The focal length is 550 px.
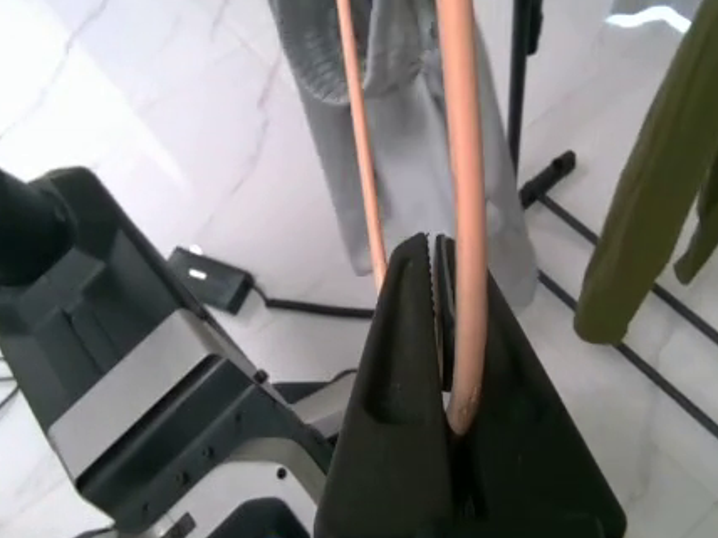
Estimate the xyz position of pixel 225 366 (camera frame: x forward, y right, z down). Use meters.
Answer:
(0.413, -0.100, 0.073)

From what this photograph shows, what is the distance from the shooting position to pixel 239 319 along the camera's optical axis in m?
1.220

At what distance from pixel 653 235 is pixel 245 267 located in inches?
36.96

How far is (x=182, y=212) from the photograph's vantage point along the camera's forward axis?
1363 mm

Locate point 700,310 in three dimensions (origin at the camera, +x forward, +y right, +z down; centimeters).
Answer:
(103.0, 68.0, 8.3)

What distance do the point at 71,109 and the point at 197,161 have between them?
0.474m

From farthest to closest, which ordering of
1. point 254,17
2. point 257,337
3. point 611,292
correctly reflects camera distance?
point 254,17
point 257,337
point 611,292

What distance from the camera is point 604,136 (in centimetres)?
124.7

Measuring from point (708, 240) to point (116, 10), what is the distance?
1.832 metres

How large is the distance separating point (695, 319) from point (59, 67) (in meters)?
1.842

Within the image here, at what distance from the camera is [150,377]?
414 millimetres

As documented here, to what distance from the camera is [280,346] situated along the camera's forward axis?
117.4 cm

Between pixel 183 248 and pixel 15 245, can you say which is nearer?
pixel 15 245

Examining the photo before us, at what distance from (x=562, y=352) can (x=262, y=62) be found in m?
1.130

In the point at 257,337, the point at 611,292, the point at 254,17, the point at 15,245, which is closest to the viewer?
the point at 15,245

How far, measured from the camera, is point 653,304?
1.055 meters

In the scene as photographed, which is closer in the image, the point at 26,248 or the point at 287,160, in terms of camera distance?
the point at 26,248

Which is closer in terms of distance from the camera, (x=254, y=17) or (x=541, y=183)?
(x=541, y=183)

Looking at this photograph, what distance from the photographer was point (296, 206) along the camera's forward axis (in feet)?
4.323

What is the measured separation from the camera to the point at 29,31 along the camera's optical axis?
1.774 metres

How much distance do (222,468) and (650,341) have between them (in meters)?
0.924

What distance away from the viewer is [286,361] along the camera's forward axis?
115.9 cm

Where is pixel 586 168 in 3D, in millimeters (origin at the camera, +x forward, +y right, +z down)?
(1222, 528, -234)
